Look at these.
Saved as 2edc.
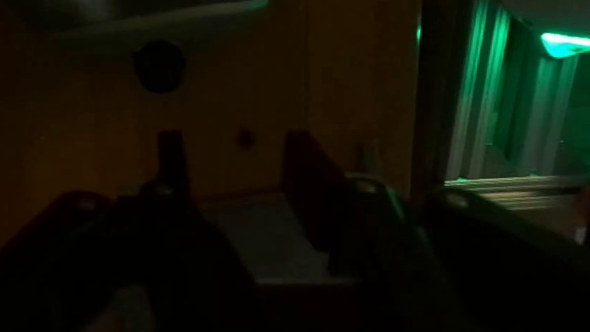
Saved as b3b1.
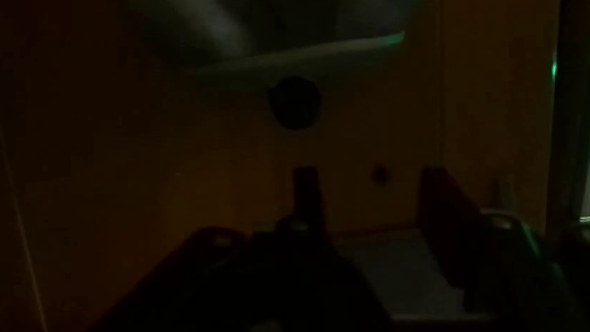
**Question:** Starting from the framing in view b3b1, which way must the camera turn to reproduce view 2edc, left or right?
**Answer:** right

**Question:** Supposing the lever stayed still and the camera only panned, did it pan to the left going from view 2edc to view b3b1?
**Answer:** yes

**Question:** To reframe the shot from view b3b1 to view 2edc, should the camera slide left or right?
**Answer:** right

